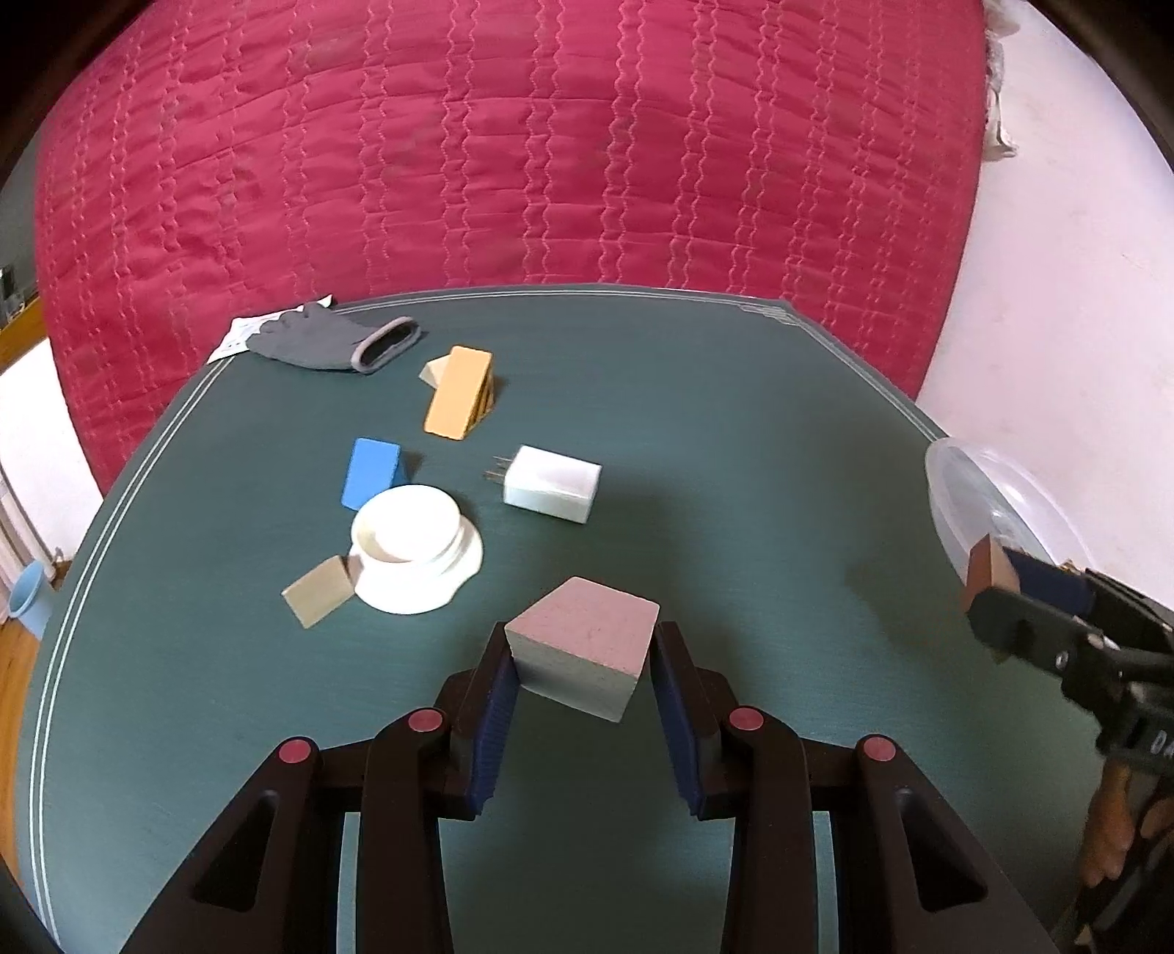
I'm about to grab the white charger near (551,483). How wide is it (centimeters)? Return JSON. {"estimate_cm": 3.1}
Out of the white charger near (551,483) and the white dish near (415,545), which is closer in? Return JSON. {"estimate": "white dish"}
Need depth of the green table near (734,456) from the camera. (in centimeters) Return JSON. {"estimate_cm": 28.7}
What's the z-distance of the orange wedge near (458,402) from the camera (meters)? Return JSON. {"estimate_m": 0.271}
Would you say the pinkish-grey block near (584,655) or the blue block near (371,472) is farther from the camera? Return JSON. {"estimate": "blue block"}
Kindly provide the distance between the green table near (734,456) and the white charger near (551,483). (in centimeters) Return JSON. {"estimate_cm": 13.6}
